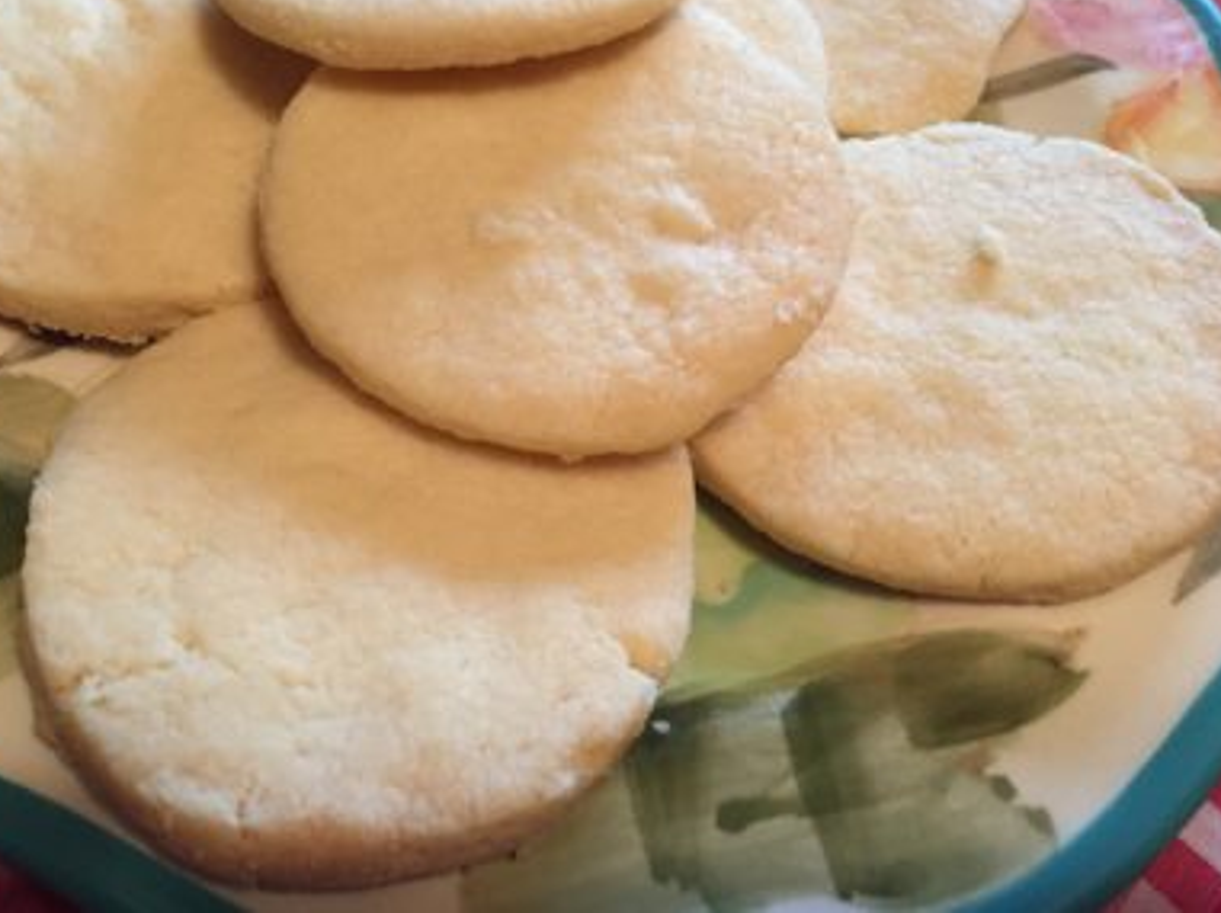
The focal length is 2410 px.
(1) Tell me the distance from the viewpoint to the round sugar cookie at (338, 616). Give it in cm. Round it. Tell me briefly.
Solution: 27 cm.
(2) The round sugar cookie at (338, 616) — how wide is it in reality, in cm? Round it. Tell me briefly.
Solution: I'd say 7 cm.
